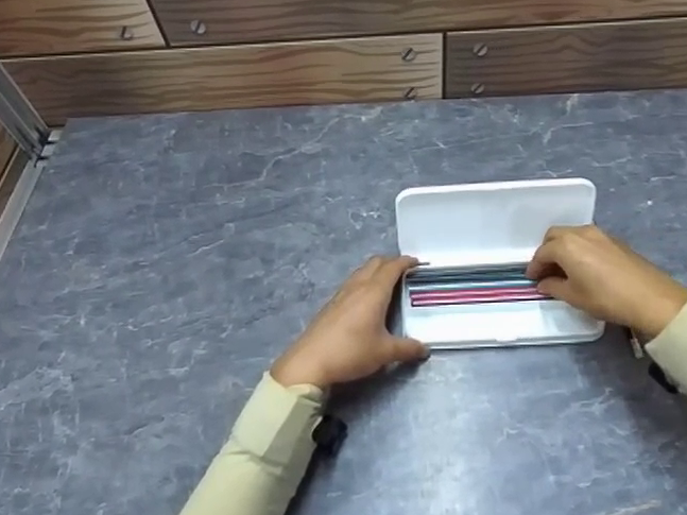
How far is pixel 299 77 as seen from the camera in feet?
2.514

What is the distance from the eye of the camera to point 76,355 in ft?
2.126

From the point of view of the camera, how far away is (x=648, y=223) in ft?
2.086

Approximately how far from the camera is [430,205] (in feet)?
1.928

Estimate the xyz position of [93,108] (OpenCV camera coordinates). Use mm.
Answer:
(-355, -214, 837)

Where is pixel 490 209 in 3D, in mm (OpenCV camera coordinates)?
(152, -49, 586)

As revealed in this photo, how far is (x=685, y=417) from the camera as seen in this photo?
1.730ft

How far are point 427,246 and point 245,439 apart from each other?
0.877 feet

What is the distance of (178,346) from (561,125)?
53.7 cm

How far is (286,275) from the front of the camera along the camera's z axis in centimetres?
66.1

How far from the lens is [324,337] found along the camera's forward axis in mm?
508

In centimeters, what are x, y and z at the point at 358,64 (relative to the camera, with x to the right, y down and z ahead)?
(2.0, -25.5, 74.4)

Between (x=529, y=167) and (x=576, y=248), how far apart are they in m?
0.215

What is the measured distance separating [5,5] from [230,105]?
28.5cm

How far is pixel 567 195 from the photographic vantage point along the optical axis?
569mm

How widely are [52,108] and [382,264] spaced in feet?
1.856

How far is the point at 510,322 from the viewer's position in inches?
22.85
